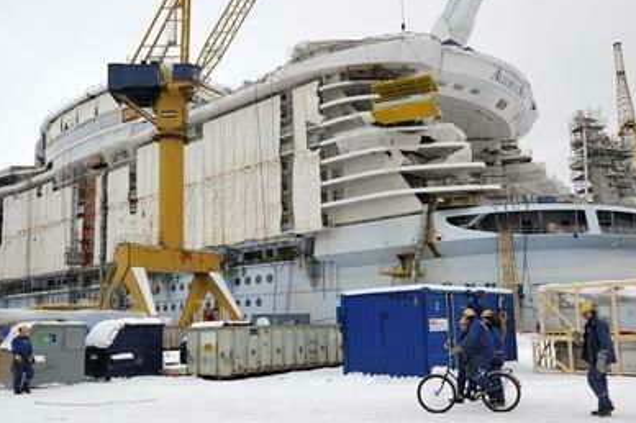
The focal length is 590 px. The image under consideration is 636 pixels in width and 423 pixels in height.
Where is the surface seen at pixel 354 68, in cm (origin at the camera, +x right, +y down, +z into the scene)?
(256, -995, 4198)

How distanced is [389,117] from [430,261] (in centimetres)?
932

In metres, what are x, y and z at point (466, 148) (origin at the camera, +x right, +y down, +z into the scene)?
(9.46, -4.00, 38.22)

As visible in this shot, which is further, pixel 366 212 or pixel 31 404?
pixel 366 212

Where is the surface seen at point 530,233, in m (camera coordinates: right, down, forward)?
(12.30, 1.30, 34.47)

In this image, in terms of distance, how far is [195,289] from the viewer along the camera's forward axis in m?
32.4

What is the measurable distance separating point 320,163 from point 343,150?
1844 millimetres

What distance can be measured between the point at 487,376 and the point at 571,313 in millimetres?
8219

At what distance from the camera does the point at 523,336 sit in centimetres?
3198

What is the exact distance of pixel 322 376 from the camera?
1737 cm

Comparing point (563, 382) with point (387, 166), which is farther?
point (387, 166)

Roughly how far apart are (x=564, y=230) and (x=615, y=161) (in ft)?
65.8

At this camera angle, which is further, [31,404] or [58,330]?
[58,330]

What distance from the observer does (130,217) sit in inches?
2262

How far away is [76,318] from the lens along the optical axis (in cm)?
2308

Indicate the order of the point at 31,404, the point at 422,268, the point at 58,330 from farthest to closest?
the point at 422,268
the point at 58,330
the point at 31,404

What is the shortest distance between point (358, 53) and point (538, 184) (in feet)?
58.6

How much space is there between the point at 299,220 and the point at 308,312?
6.54 meters

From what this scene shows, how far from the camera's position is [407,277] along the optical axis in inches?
1440

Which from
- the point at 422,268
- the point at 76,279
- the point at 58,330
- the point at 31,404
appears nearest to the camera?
the point at 31,404

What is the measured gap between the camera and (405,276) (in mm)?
36460

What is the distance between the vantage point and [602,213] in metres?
34.6

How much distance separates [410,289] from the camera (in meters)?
16.3
